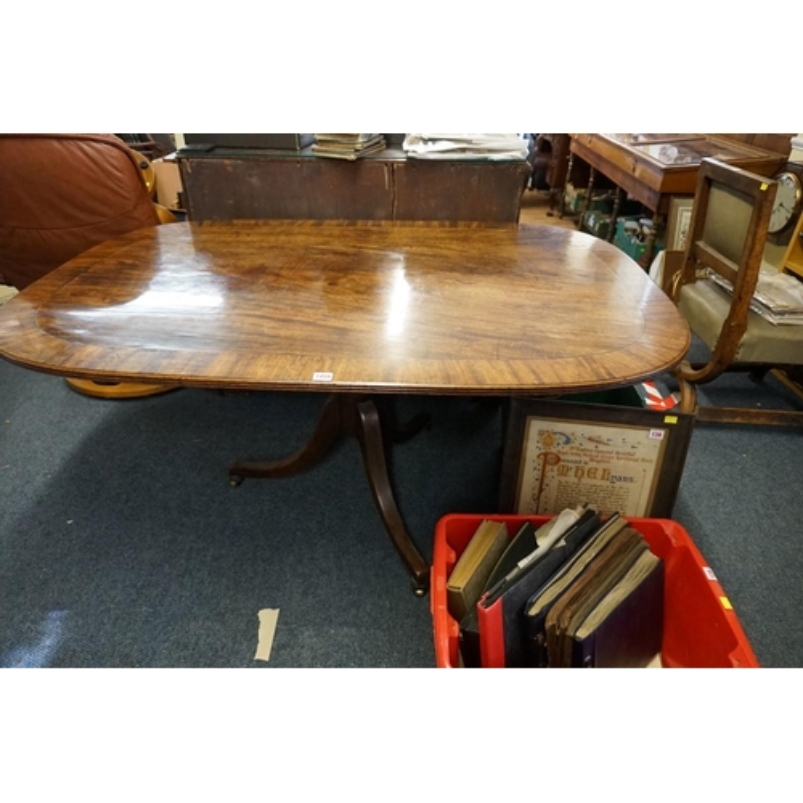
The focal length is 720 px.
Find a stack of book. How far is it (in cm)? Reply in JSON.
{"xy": [559, 595], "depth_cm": 102.4}
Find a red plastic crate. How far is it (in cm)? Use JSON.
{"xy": [681, 604], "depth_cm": 110.4}
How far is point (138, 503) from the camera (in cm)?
144.0
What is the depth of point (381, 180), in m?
1.552
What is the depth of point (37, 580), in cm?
128.1
